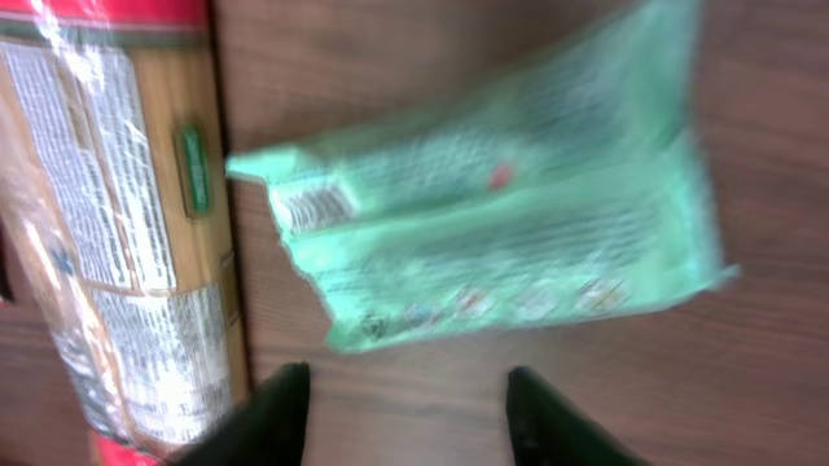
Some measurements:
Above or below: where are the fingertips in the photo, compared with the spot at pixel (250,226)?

below

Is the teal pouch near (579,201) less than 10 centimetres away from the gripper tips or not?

yes

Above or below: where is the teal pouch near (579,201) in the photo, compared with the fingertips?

above

